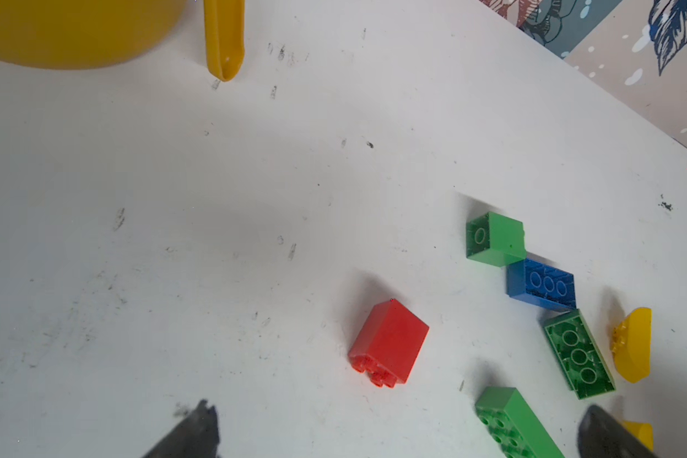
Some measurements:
Tell me the along-axis distance from the gripper's tips to the blue brick at pixel <542, 285>. Use metres. Answer: 0.203 metres
Tell me the along-axis distance from the gripper's tips to the long green brick at pixel <506, 414>. Use metres. Answer: 0.108 metres
Quick one: lateral offset from the jaws to the blue brick at pixel <542, 285>, in metres? Answer: right 0.131 metres
What direction, left or right, puts the gripper in line with the long green brick at pixel <506, 414>? Answer: right
